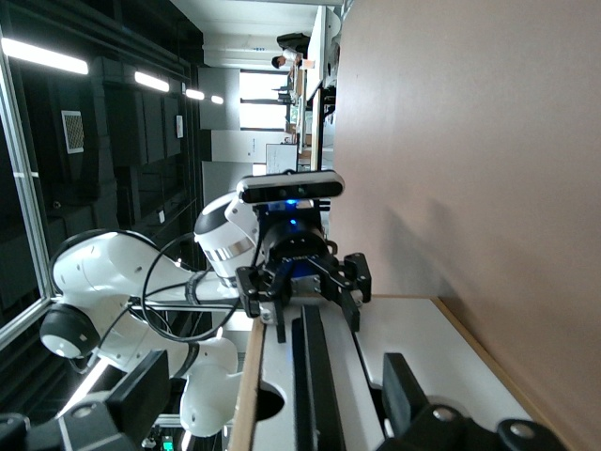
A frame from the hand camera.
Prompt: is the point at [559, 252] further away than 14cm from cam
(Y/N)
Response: Y

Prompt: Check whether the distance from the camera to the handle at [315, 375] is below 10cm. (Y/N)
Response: N

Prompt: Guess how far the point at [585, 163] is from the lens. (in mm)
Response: The point at [585, 163] sits about 216mm away.

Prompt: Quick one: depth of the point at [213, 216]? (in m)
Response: The camera is 0.49m from the point at [213, 216].

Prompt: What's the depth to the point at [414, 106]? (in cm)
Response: I'd say 51cm.

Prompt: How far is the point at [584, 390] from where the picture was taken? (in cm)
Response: Its depth is about 21cm.

